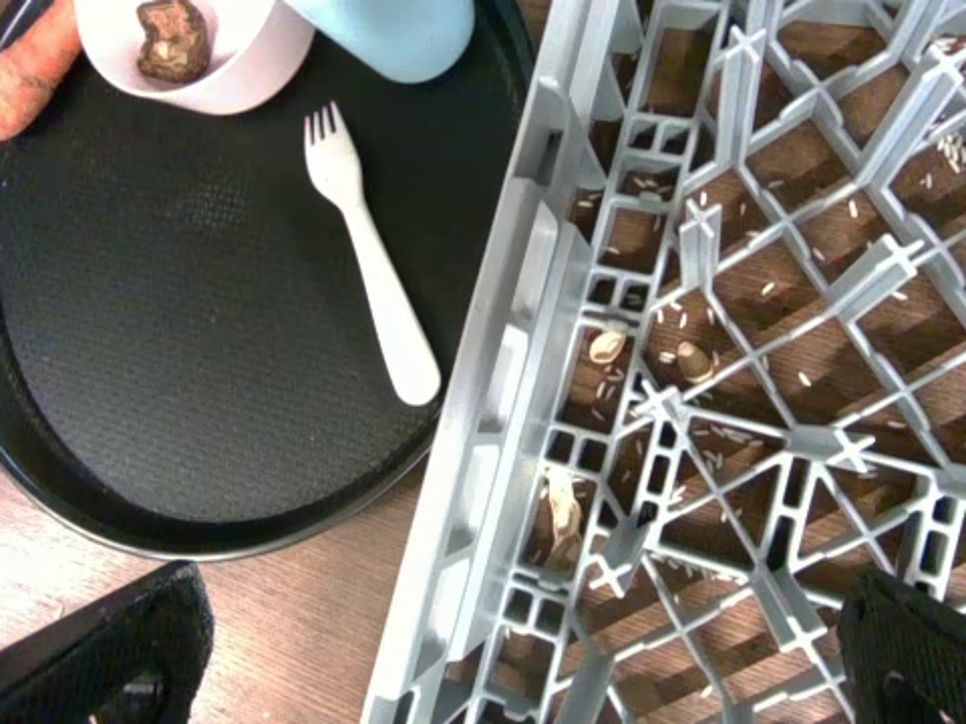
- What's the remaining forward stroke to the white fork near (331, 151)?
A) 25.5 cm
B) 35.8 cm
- A)
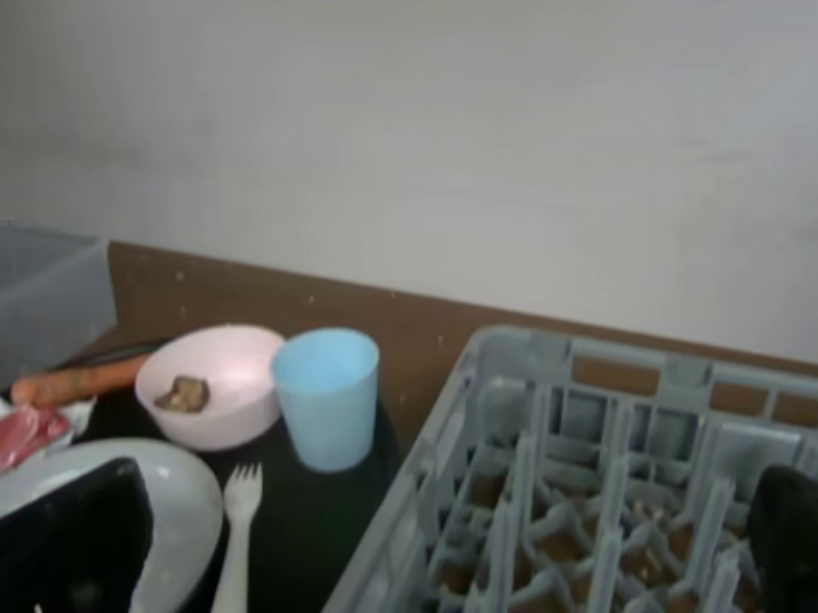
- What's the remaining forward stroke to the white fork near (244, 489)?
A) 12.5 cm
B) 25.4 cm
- B)
